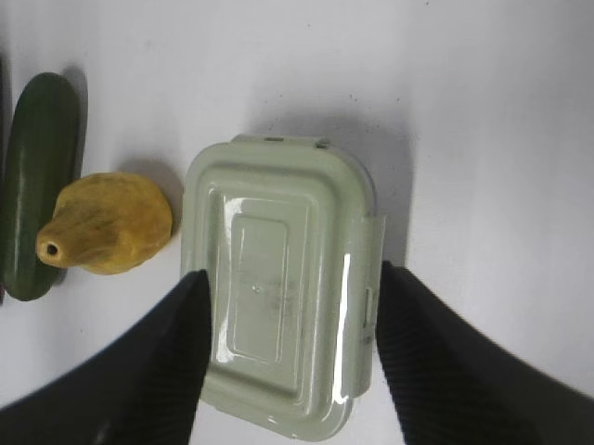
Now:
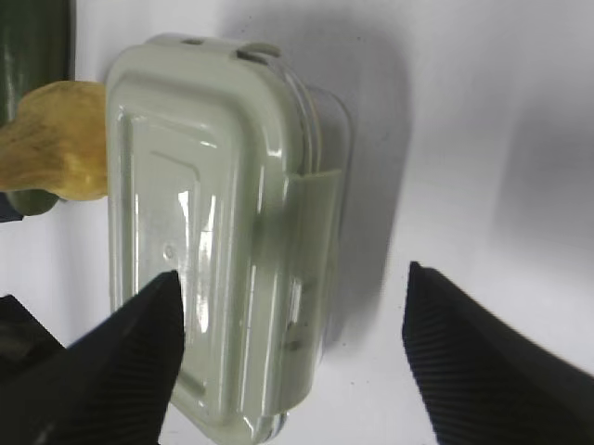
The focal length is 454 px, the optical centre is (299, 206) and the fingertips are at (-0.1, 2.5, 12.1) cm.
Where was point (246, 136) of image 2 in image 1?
[334, 196]
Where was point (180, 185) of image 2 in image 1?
[270, 237]
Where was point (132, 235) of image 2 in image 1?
[216, 282]
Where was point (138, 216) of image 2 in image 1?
[224, 266]
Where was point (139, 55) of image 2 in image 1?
[227, 149]
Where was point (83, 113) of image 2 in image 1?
[130, 197]
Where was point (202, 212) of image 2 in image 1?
[291, 254]
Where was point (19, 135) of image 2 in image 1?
[81, 219]
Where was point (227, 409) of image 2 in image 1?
[320, 401]
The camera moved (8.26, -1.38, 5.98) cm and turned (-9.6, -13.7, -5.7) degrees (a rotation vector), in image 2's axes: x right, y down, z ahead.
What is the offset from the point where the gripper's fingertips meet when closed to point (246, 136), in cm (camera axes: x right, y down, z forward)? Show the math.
Match in image 1: (334, 196)
Lens distortion: small
Without the rotation = (334, 196) rotated by (9.6, 13.7, 5.7) degrees = (454, 126)
Shift in x = 454 − 246 = 208 px
Pixels from centre = 454 − 299 = 155 px
Depth = (focal length × move right − pixels from centre × move ahead) ÷ shift = (454 × 8.26 − 155 × 5.98) ÷ 208 = (3750.04 − 926.9) ÷ 208 = 2823.14 ÷ 208 = 13.6 cm
Right of the camera = (x − centre x) × depth ÷ focal length = (246 − 299) × 13.6 ÷ 454 = -1.6 cm
Down from the camera = (y − centre y) × depth ÷ focal length = (136 − 206) × 13.6 ÷ 454 = -2.1 cm
Offset = (right, down, depth) − fingertips = (-1.6, -2.1, 13.6) − (-0.1, 2.5, 12.1) = (-1.5, -4.6, 1.5) cm
Between the fingers? no
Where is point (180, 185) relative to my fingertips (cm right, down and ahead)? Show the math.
Match in image 1: (270, 237)
Lens distortion: small
Without the rotation = (270, 237) rotated by (9.6, 13.7, 5.7) degrees = (380, 163)
Shift in x = 380 − 180 = 200 px
Pixels from centre = 380 − 299 = 81 px
Depth = (focal length × move right − pixels from centre × move ahead) ÷ shift = (454 × 8.26 − 81 × 5.98) ÷ 200 = (3750.04 − 484.38) ÷ 200 = 3265.66 ÷ 200 = 16.3 cm
Right of the camera = (x − centre x) × depth ÷ focal length = (180 − 299) × 16.3 ÷ 454 = -4.3 cm
Down from the camera = (y − centre y) × depth ÷ focal length = (185 − 206) × 16.3 ÷ 454 = -0.8 cm
Offset = (right, down, depth) − fingertips = (-4.3, -0.8, 16.3) − (-0.1, 2.5, 12.1) = (-4.2, -3.3, 4.2) cm
Between the fingers? no
